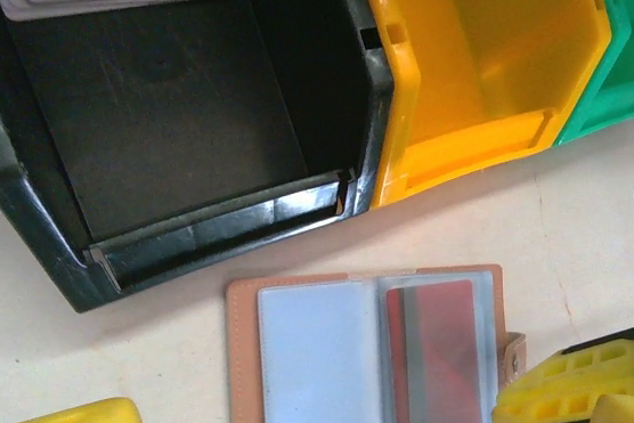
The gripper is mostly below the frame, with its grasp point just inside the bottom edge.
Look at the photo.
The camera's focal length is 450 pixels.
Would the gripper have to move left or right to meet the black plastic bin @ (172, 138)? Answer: Left
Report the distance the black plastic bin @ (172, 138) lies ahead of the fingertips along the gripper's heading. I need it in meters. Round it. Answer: 0.12 m
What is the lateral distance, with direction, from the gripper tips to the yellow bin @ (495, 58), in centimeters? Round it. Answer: Right 7 cm
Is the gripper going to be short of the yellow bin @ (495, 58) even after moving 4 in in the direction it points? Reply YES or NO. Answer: YES
